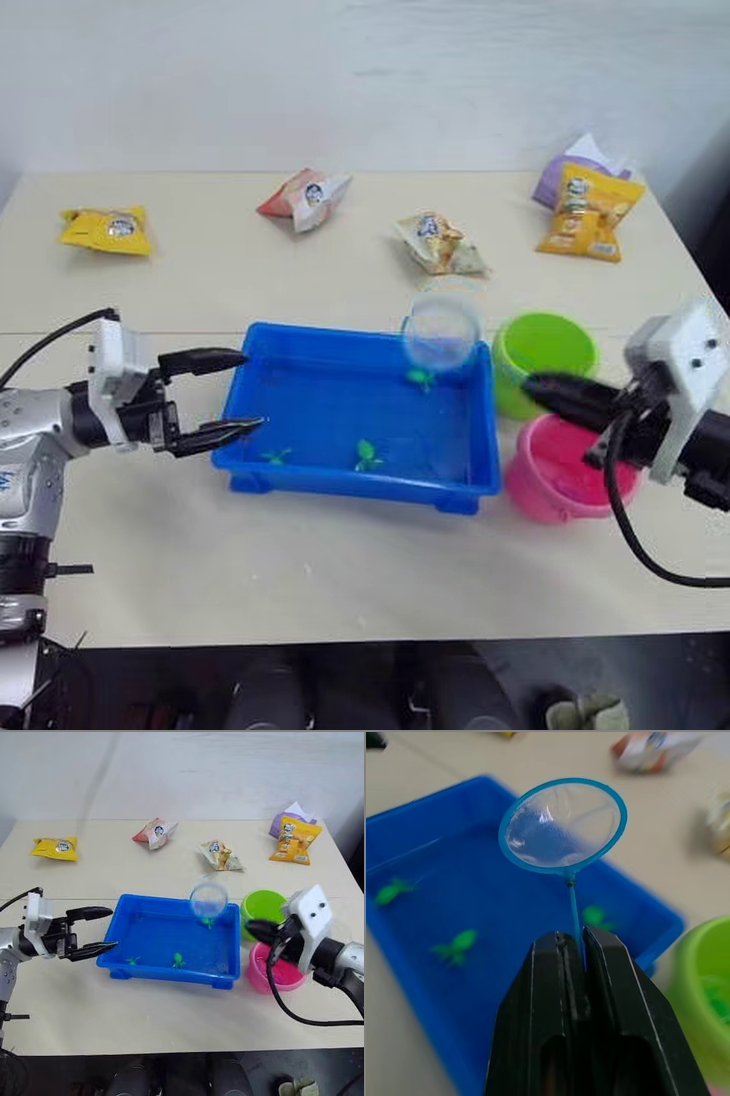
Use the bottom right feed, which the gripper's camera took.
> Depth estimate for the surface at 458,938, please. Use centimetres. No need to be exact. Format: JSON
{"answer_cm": 28}
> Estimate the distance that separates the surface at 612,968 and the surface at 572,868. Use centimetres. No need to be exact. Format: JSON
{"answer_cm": 11}
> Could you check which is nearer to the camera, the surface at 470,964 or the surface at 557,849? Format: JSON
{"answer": "surface at 557,849"}
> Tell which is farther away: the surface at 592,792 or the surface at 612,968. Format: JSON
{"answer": "surface at 592,792"}
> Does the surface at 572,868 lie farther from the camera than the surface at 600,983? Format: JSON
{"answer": true}
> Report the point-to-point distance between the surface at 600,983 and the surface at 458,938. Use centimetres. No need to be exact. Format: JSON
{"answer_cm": 23}
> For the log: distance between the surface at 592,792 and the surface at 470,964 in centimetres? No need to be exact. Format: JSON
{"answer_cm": 18}
